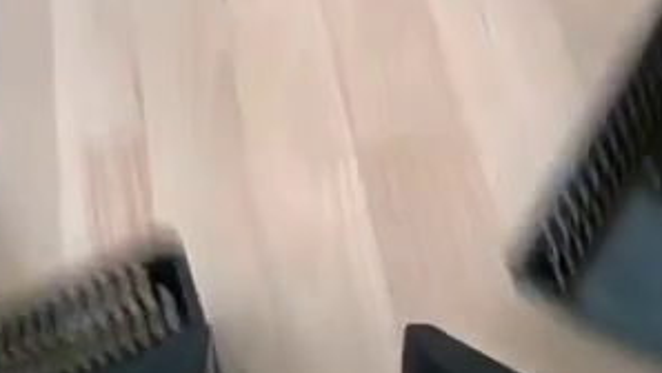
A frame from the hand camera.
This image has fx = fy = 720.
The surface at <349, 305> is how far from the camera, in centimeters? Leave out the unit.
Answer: 29.4
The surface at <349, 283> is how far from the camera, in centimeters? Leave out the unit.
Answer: 29.9
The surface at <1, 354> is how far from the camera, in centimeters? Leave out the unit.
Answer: 28.9
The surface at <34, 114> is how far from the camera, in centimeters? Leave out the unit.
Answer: 37.3
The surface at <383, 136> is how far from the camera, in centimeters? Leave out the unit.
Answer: 32.6
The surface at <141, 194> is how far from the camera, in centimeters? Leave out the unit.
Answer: 33.7
